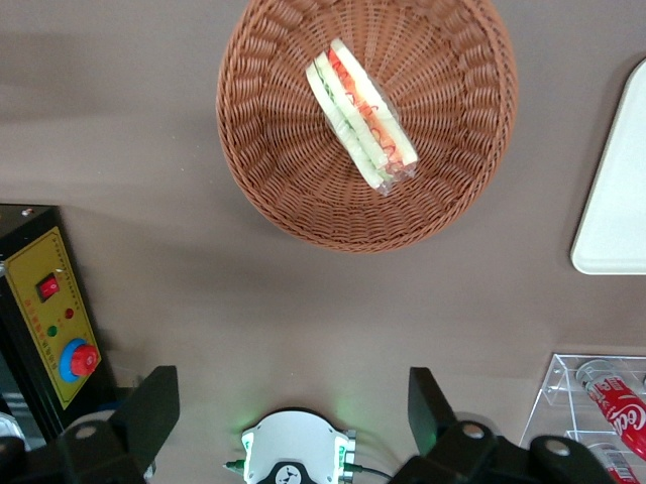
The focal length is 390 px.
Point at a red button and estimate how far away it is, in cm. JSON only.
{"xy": [85, 360], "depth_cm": 52.9}
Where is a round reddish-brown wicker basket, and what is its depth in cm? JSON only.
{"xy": [274, 151], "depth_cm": 44.6}
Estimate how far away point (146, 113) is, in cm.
44.1
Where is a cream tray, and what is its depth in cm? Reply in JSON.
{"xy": [616, 202], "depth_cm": 47.2}
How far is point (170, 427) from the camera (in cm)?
14.2
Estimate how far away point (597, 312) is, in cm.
55.1
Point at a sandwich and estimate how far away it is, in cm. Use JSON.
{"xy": [362, 113], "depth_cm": 34.7}
